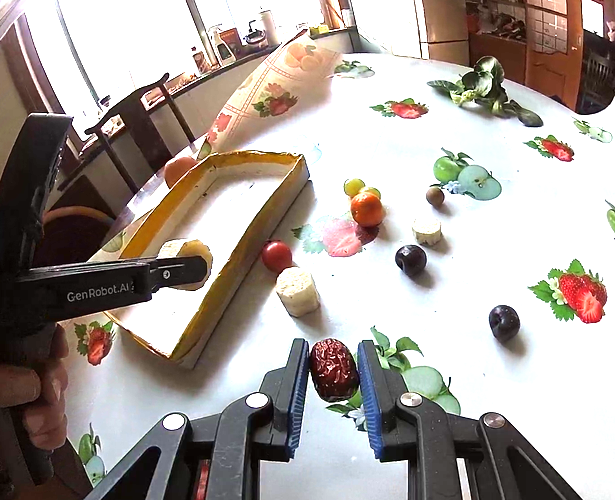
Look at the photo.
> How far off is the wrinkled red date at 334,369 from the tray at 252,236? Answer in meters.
0.201 m
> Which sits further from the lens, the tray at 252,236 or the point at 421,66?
The point at 421,66
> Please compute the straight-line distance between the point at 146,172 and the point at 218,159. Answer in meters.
0.984 m
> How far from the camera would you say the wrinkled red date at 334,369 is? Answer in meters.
0.108 m
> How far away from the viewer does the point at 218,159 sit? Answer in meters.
0.427 m
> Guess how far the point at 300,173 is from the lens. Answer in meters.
0.350 m
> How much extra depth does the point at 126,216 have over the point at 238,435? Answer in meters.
0.539 m
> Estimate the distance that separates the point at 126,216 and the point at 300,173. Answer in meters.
0.517 m
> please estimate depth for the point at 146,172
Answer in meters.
1.145 m
